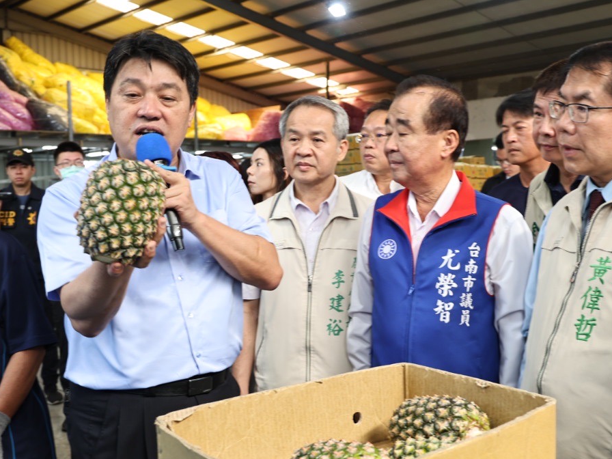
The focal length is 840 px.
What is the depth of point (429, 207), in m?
1.81
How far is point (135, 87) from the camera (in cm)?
142.2
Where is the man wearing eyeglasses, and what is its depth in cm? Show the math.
Pixel: (372, 156)
Edges: (370, 198), (378, 101)
Size in pixels = √((378 − 370)² + (198 − 101)²) = 97 px
True size ≈ 34.9 cm
Distance = focal length × true size / size in pixels = 840 × 34.9 / 97 = 302.2 cm
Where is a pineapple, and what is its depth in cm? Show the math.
Pixel: (119, 210)
Edges: (102, 261), (136, 162)
Size in pixels = √((136 − 102)² + (261 − 162)²) = 105 px
True size ≈ 14.9 cm
Distance = focal length × true size / size in pixels = 840 × 14.9 / 105 = 119.2 cm
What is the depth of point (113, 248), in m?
1.17
